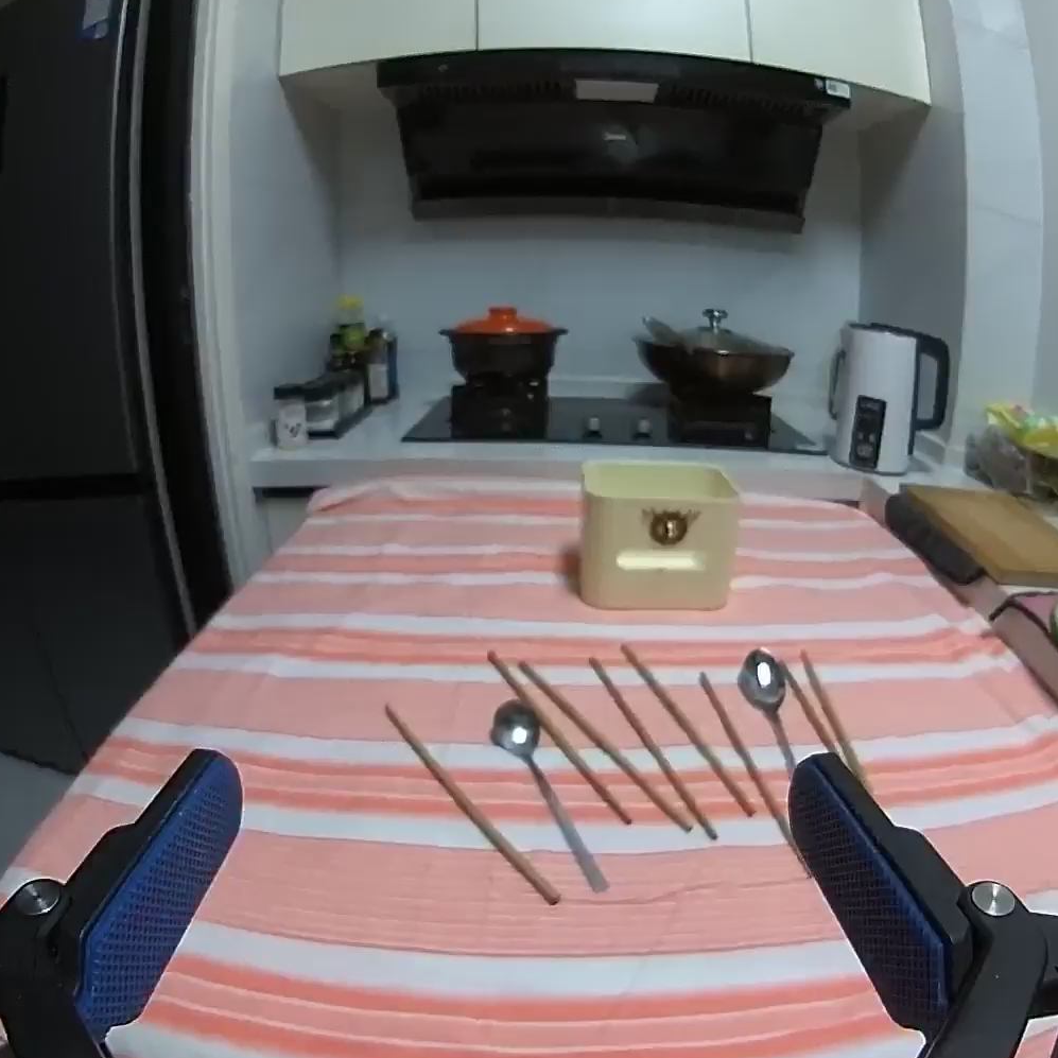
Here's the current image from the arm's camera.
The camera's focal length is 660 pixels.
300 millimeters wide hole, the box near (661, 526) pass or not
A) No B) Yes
B
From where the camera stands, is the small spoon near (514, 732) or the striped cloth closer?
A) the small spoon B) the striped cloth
B
